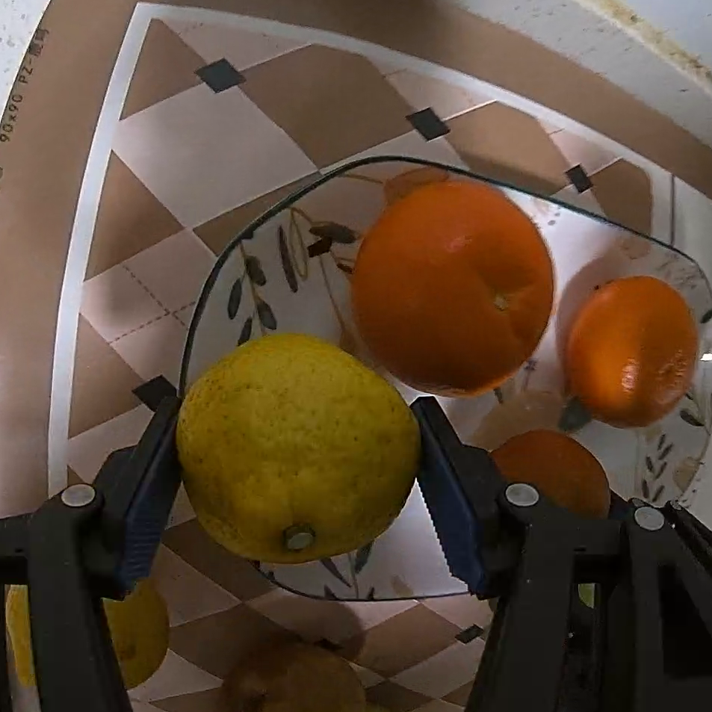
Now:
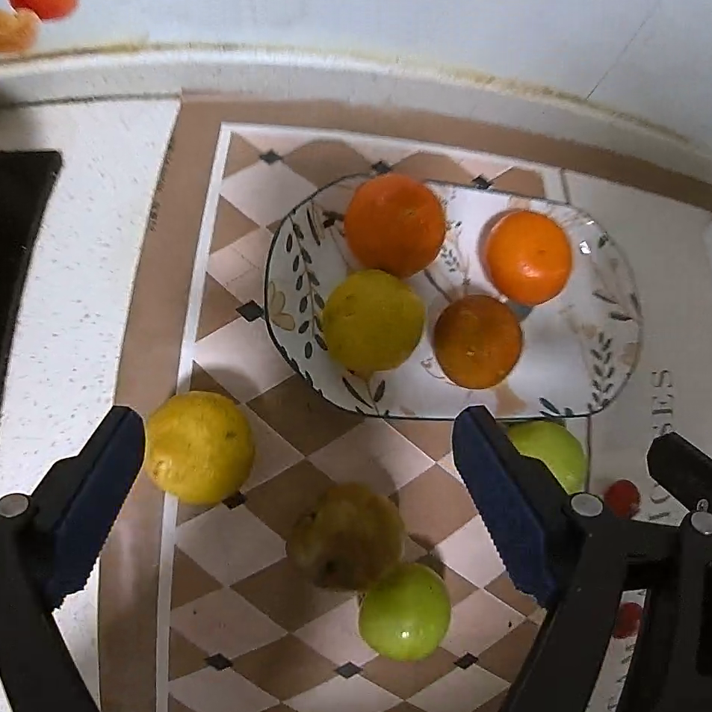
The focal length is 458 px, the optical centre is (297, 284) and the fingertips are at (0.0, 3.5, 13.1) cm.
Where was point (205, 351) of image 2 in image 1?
[84, 453]
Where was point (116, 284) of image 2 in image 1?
out of view
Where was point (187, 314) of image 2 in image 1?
[52, 390]
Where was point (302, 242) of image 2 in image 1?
[263, 291]
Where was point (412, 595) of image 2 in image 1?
out of view
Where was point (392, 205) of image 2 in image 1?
[468, 270]
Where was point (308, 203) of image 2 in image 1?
[284, 212]
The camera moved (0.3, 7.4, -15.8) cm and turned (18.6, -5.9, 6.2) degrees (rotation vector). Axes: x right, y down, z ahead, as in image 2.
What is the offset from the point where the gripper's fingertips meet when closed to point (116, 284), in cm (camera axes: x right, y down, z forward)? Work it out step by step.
Same point in image 1: out of view, so can't triangulate
Estimated depth ≈ 29.8 cm
Right of the camera ≈ -12.4 cm
Down from the camera ≈ 0.0 cm
From the fingertips = (right, down, depth) − fingertips = (-12.4, 0.0, 29.8) − (0.0, 3.5, 13.1) = (-12.4, -3.5, 16.7) cm
Would closing now pinch that exact spot? no
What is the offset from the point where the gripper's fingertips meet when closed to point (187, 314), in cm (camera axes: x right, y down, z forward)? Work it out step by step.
Same point in image 1: (52, 390)
Lens distortion: large, but it has little effect on this depth
Corrected for the turn = (52, 390) rotated by (-18.6, 5.9, -6.2) degrees = (101, 583)
Disparity in y = 583 − 314 = 269 px
Pixels from centre = 583 − 284 = 299 px
Depth = (focal length × move down − pixels from centre × move ahead) / disparity = (458 × 7.4 − 299 × (-15.8)) / 269 = (3389.2 − (-4724.2)) / 269 = 8113.4 / 269 = 30.2 cm
Right of the camera ≈ -7.4 cm
Down from the camera ≈ 2.1 cm
From the fingertips = (right, down, depth) − fingertips = (-7.4, 2.1, 30.2) − (0.0, 3.5, 13.1) = (-7.4, -1.4, 17.1) cm
Would closing now pinch that exact spot? no
